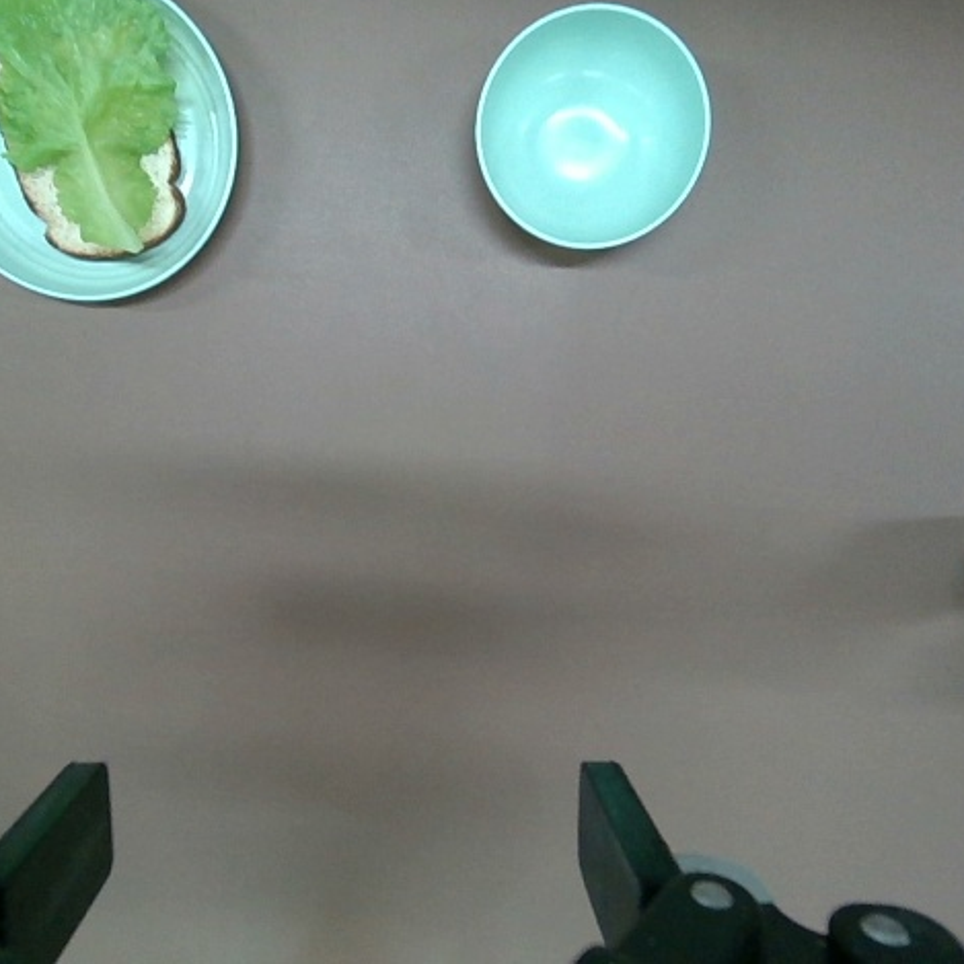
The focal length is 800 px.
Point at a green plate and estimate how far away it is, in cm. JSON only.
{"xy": [210, 134], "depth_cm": 50.6}
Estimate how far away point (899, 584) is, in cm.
56.5
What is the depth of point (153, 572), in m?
0.571
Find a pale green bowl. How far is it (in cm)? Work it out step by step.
Pixel: (592, 124)
Edges: (475, 127), (710, 127)
Size in pixels = 710 − 475 = 235 px
Physical size ≈ 13.6 cm
Depth = focal length × physical size / size in pixels = 800 × 13.6 / 235 = 46.3 cm
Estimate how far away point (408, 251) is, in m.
0.527
